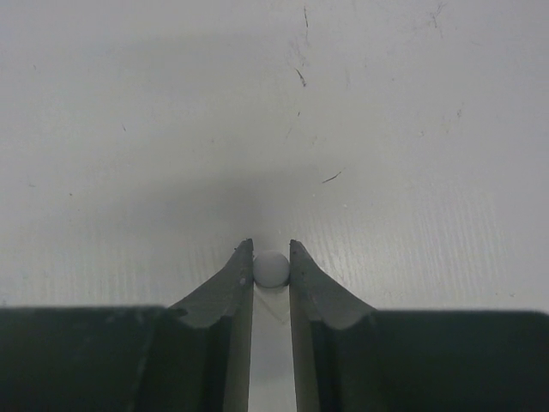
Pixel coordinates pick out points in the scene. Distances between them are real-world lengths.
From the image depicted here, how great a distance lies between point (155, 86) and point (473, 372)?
223 millimetres

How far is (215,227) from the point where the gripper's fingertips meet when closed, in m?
0.062

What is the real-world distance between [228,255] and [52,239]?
0.104m

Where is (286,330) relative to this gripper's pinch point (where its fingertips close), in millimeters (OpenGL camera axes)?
(8, -52, -44)

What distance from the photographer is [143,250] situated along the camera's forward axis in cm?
19.7

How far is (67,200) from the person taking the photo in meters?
0.199

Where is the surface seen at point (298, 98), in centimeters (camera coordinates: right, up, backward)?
(1.4, 7.1, -21.2)

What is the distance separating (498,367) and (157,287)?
0.189 meters

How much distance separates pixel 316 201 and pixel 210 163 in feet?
0.225

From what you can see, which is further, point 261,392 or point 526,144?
point 526,144

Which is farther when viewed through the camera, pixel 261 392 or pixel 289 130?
pixel 289 130

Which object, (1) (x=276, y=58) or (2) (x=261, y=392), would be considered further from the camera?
(1) (x=276, y=58)

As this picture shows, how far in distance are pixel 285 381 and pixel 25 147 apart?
20.9 centimetres

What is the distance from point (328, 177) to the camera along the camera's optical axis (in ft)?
0.676

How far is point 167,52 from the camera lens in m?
0.213

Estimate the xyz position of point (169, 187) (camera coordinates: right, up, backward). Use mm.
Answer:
(-64, 14, -202)

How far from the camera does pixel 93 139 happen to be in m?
0.205

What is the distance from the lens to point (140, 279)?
0.195 meters

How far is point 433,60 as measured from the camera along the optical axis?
218 mm

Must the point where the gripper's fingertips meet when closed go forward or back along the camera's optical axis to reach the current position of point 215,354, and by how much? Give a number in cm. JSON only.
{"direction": "back", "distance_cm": 9.9}

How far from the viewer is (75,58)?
21.1cm

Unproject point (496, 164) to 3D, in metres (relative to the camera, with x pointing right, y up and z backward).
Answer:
(0.140, 0.029, -0.210)

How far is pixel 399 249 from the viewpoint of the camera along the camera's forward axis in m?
0.201

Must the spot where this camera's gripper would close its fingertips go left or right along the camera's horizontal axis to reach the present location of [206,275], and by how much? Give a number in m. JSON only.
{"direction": "left", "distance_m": 0.039}

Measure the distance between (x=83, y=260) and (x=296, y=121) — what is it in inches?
6.01
